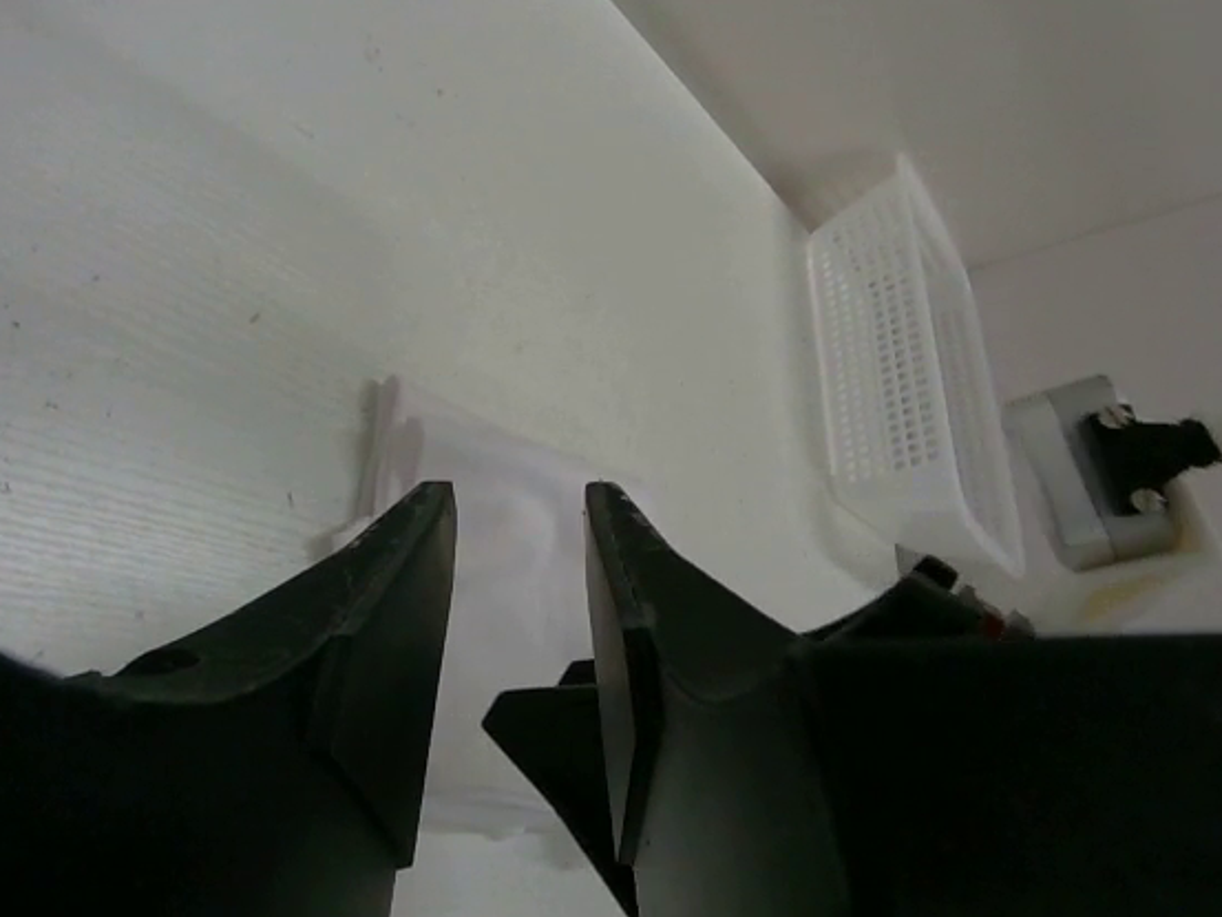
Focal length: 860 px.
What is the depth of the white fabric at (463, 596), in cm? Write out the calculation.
Actual span ≈ 16.1 cm
Opposite edges: (452, 827), (472, 419)
Span in pixels = √((472 - 452)² + (827 - 419)²) = 408 px
Depth = focal length · actual span / span in pixels = 860 · 16.1 / 408 = 33.9 cm
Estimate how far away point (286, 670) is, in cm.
7.0
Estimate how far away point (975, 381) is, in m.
0.889
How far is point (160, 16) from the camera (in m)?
0.297
